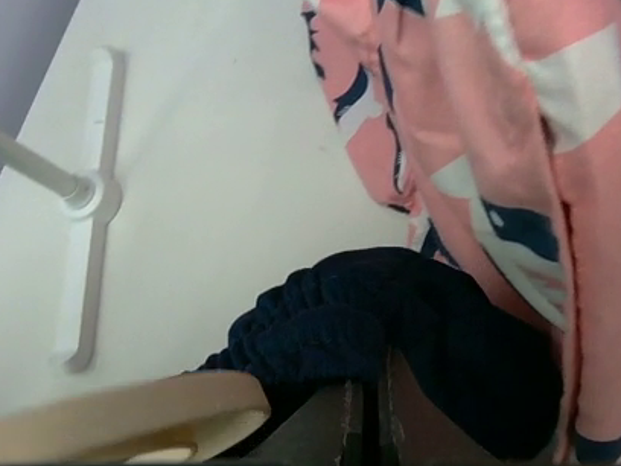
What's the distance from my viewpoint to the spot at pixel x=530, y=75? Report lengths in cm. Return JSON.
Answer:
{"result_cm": 11.6}
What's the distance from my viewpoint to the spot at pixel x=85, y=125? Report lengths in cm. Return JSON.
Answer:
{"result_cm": 70.3}
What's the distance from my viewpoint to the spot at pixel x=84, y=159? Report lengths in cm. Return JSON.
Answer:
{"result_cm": 68.4}
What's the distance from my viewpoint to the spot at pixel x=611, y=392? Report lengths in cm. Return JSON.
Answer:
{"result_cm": 14.5}
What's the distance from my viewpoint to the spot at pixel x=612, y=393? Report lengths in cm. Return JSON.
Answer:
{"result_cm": 14.5}
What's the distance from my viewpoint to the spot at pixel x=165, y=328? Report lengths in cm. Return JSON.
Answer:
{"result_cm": 58.4}
